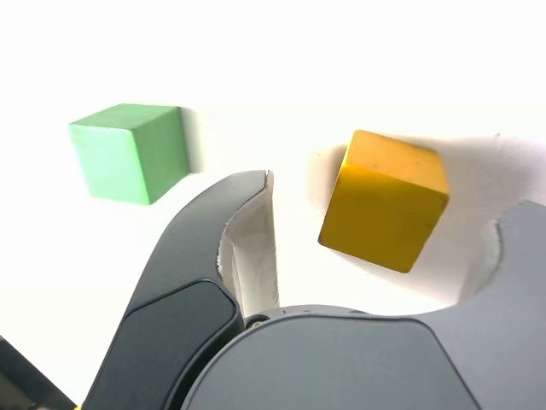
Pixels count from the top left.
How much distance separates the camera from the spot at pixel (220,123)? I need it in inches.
6.9 in
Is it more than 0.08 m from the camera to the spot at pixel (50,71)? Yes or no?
yes
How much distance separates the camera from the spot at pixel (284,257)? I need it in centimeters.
20.9 cm
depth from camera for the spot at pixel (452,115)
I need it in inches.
5.5 in
